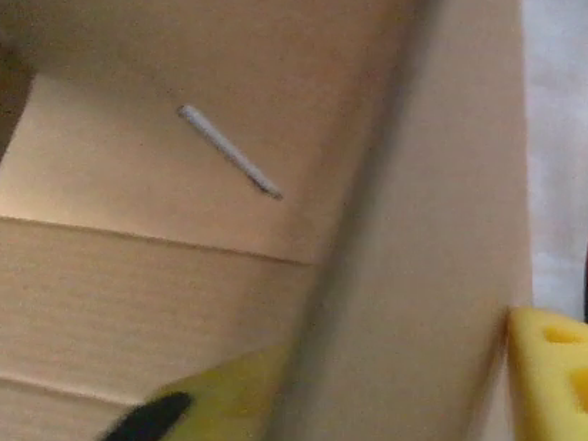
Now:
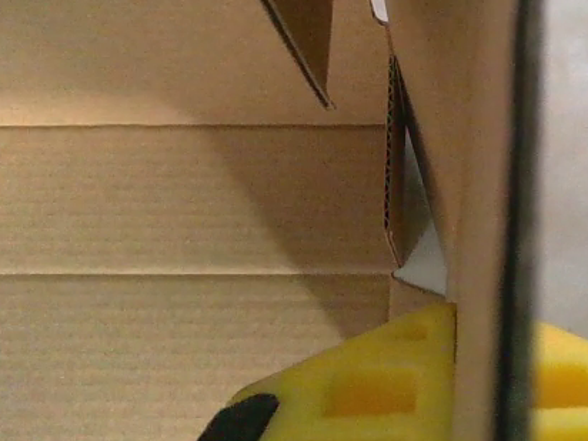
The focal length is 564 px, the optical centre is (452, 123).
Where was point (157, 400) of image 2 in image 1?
out of view
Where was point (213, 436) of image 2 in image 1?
on the gripper
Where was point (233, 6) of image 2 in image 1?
[52, 12]
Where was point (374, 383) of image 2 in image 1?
moved
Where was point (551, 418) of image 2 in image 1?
on the gripper
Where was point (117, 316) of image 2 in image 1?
out of view
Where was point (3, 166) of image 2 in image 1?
out of view
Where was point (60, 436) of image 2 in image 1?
out of view
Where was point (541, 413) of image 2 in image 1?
on the gripper
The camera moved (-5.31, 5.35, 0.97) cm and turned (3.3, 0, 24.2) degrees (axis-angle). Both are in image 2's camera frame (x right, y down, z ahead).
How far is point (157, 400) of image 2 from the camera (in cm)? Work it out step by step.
In image 1: out of view, so can't triangulate
Depth by eye ≈ 16.5 cm
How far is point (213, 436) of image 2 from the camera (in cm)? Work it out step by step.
In image 1: it moves with the camera, so can't triangulate
Depth by eye ≈ 5.6 cm
